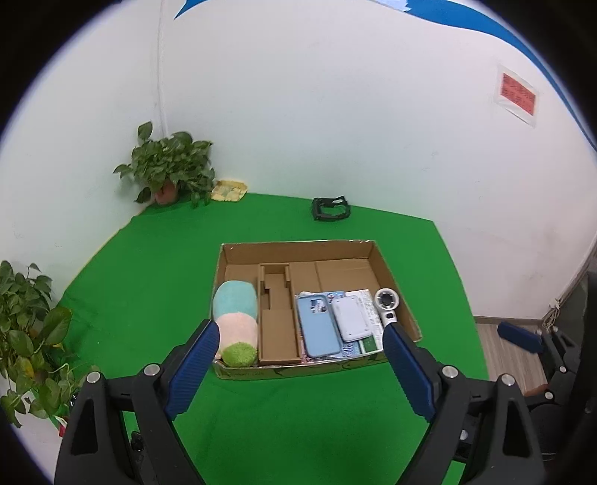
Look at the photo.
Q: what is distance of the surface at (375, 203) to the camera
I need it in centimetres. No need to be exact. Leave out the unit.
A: 100
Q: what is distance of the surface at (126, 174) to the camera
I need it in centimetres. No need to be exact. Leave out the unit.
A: 80
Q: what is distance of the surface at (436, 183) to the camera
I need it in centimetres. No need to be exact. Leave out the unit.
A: 87
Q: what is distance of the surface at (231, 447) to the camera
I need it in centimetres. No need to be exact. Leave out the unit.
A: 31
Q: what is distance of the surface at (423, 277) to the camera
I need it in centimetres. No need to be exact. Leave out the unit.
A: 68
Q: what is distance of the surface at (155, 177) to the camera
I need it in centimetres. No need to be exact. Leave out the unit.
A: 78
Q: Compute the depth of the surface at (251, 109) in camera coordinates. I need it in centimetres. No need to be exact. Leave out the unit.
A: 81
